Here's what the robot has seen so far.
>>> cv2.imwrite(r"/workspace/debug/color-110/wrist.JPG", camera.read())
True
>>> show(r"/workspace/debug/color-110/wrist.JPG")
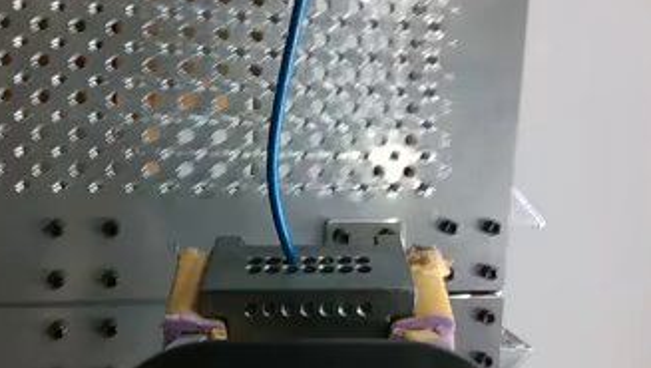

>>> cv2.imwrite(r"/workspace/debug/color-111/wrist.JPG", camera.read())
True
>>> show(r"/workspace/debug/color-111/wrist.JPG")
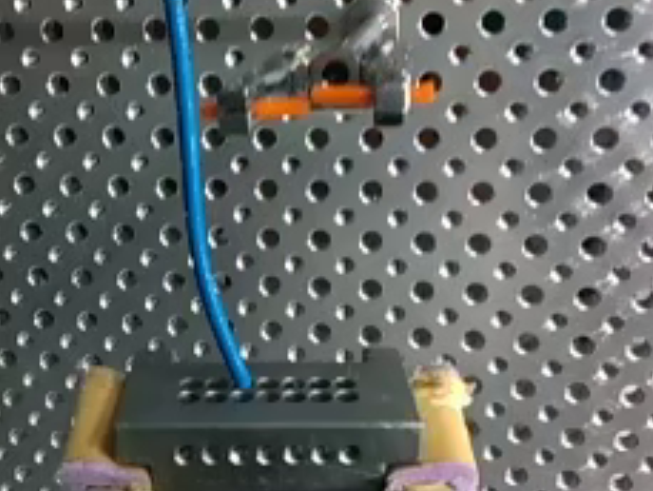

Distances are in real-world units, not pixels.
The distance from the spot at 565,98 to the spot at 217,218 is 134 millimeters.
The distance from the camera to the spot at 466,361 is 344 millimeters.
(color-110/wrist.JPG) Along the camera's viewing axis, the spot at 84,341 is 366 millimeters out.
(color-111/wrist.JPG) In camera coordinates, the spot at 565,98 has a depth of 304 millimeters.
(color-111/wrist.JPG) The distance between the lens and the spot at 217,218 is 335 millimeters.
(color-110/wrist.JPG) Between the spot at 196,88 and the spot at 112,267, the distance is 122 millimeters.
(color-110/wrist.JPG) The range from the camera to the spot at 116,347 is 371 millimeters.
